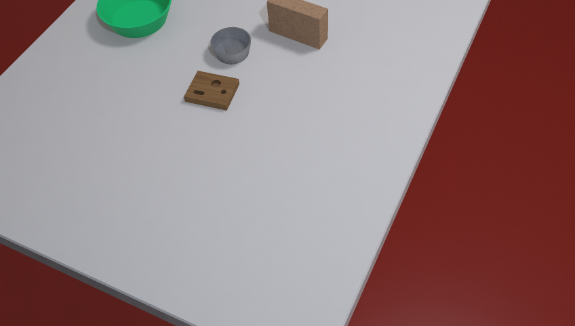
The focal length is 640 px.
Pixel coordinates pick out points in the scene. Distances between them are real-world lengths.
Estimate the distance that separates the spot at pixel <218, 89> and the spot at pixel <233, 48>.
Approx. 3 inches.
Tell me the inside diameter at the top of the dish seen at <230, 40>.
Approx. 2 inches.
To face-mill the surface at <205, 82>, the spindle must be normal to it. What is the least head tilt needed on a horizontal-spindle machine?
Approx. 90°.
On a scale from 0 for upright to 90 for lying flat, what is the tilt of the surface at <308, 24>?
Approx. 0°.
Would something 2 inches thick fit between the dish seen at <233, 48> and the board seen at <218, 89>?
No.
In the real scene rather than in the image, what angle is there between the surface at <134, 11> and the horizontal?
Approx. 0°.
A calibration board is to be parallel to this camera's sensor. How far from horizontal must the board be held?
Approx. 36°.
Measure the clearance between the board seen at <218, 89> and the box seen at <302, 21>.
Approx. 4 inches.
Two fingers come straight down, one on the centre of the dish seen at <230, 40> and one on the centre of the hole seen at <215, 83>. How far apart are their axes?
Approx. 3 inches.
